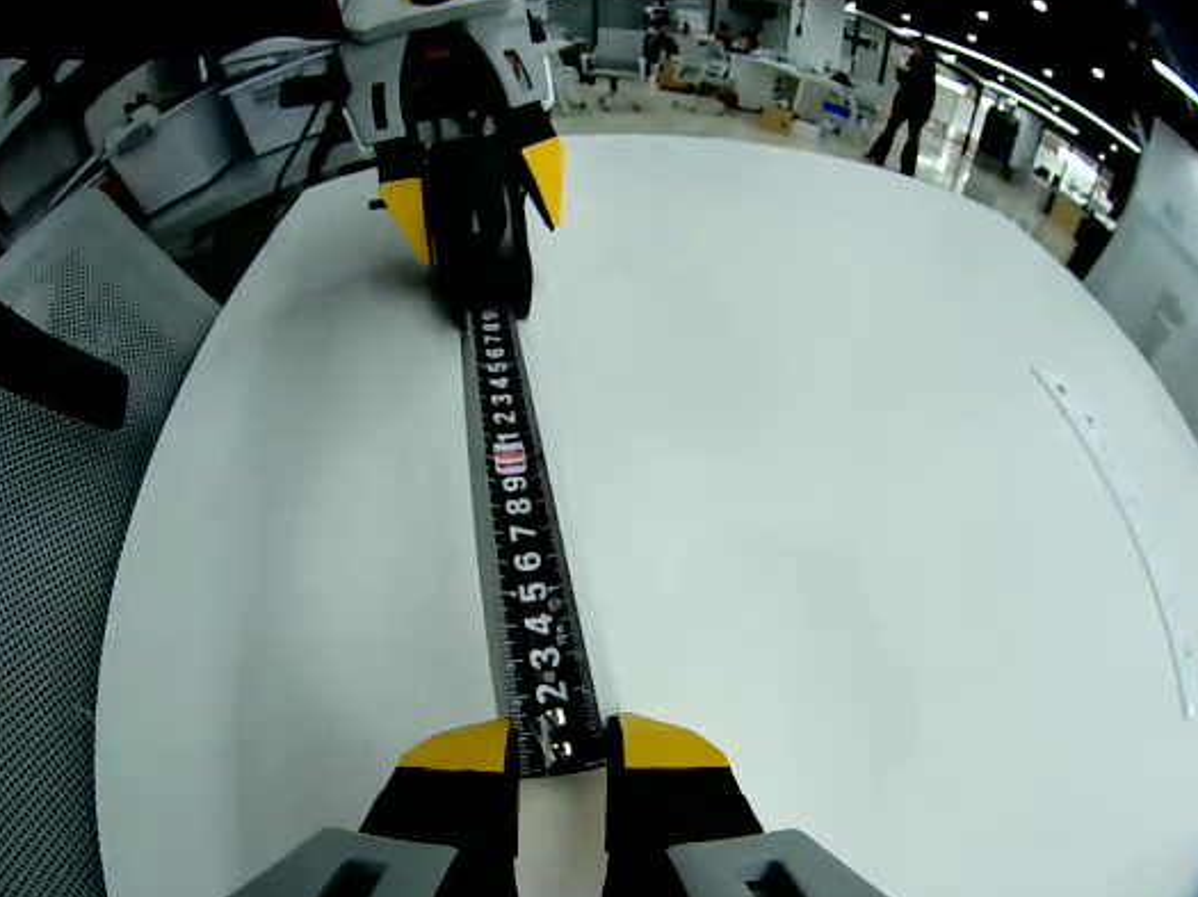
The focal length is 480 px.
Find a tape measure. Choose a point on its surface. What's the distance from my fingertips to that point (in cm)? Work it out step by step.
Where the fingertips would meet: pixel (578, 702), depth ≈ 12.5 cm
Tape measure: pixel (537, 631), depth ≈ 13.2 cm
Ahead = object depth − fingertip depth = 13.2 − 12.5 = 0.7 cm
Right of the fingertips ≈ -1.2 cm
Down from the fingertips ≈ -2.0 cm
Straight-line distance = √(ahead² + right² + down²) = √(0.7² + (-1.2)² + (-2.0)²) = 2.4 cm
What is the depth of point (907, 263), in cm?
28.1
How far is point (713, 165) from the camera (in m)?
0.376
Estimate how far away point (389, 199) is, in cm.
20.0
